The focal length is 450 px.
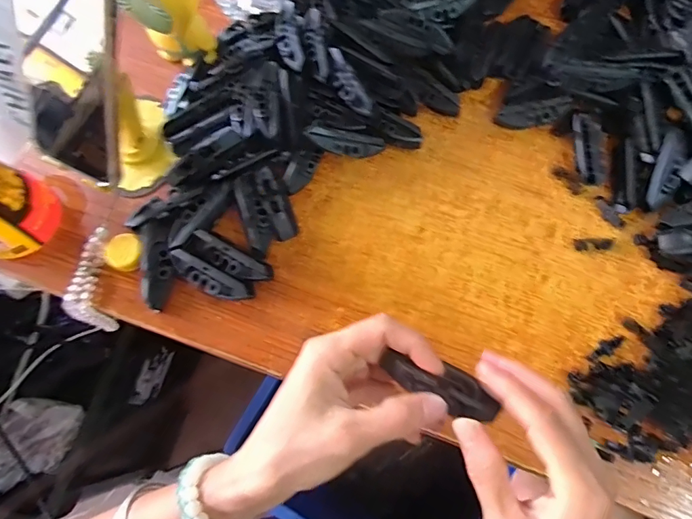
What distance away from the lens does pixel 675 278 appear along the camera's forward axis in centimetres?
35.7

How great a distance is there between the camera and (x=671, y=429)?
0.316 m

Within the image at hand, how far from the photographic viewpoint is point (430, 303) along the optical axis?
1.210ft

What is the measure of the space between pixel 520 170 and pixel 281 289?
0.239 m

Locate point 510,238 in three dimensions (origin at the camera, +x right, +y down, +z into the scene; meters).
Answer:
(0.143, -0.018, 0.381)

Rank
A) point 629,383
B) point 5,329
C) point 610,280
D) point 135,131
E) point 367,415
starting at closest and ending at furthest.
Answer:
point 367,415 < point 629,383 < point 610,280 < point 135,131 < point 5,329

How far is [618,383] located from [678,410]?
0.147ft

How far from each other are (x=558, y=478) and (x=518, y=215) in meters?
0.238

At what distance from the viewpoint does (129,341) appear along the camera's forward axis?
0.667m

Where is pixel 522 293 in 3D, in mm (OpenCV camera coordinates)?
(148, 28, 366)

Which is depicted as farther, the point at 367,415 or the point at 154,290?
the point at 154,290

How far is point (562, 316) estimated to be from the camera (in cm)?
35.8

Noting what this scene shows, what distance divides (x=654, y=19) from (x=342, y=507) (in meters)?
0.719

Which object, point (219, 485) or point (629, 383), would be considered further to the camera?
point (629, 383)

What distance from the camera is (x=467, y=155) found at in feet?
1.336

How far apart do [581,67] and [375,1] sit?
19.6 centimetres

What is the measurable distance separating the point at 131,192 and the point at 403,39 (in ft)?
0.907

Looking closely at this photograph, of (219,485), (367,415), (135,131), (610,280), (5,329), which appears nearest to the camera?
(367,415)

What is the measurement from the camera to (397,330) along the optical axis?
24.1 cm

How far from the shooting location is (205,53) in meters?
0.444

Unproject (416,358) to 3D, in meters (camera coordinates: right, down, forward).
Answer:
(0.039, 0.053, 0.242)

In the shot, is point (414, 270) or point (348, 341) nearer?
point (348, 341)

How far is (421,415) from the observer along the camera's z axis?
0.233m
